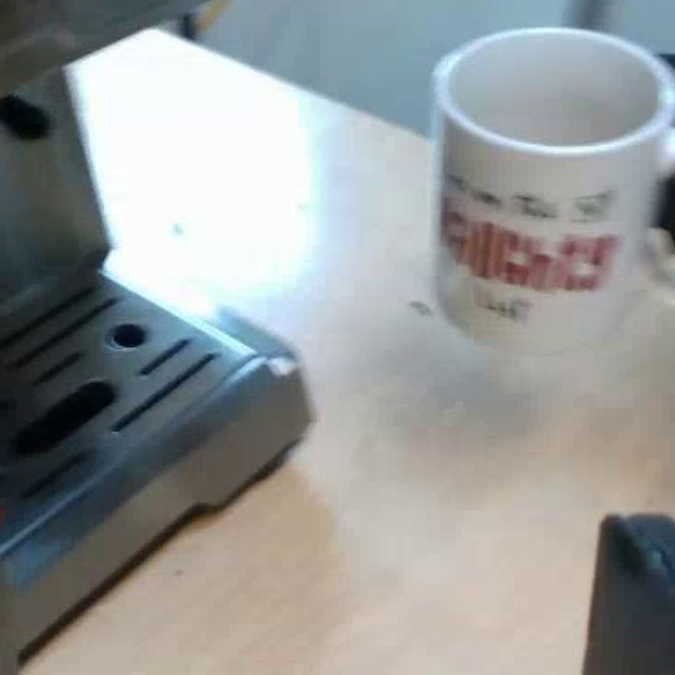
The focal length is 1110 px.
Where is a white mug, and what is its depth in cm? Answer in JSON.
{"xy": [533, 161], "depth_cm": 36.3}
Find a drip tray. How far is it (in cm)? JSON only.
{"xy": [90, 417], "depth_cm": 47.3}
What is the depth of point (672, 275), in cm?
41.1
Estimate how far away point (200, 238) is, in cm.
66.4
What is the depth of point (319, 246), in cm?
66.3
